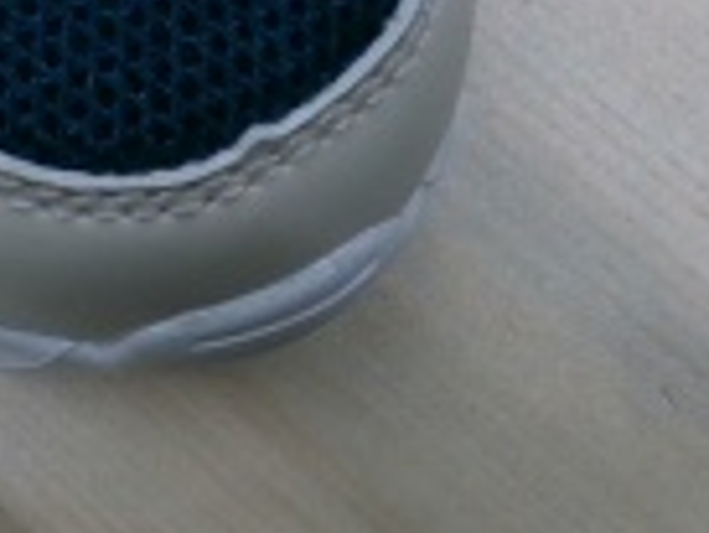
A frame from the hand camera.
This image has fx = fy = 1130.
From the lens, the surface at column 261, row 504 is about 12.7cm away.
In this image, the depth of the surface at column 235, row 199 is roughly 8.3cm.
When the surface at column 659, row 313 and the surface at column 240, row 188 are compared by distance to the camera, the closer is the surface at column 240, row 188.
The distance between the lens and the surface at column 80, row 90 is 7.9cm.
